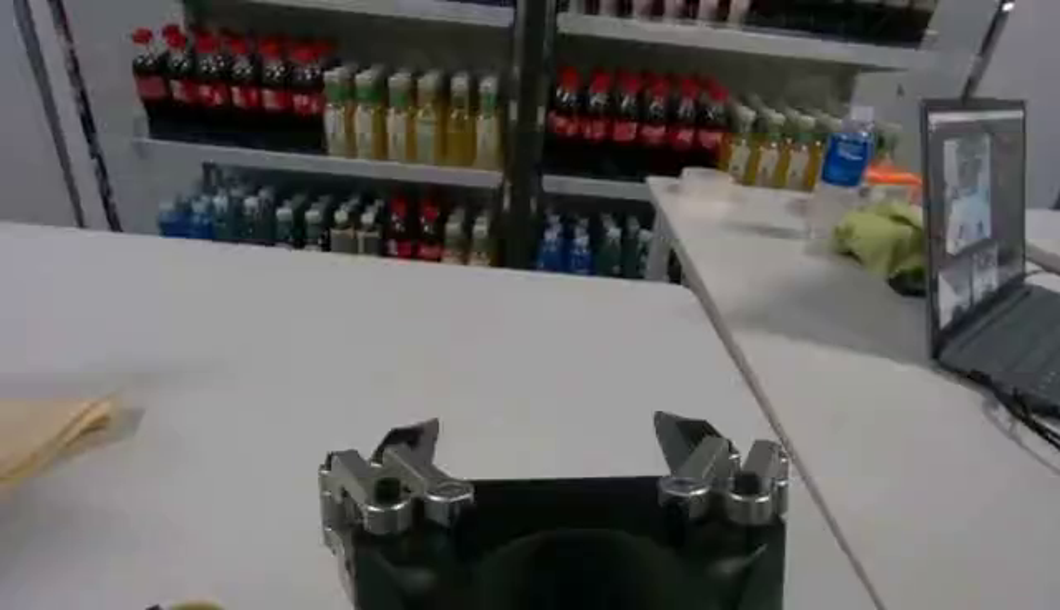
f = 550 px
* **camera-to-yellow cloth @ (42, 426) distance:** 349 millimeters.
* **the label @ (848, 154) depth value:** 811 millimeters.
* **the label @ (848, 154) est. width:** 56 millimeters.
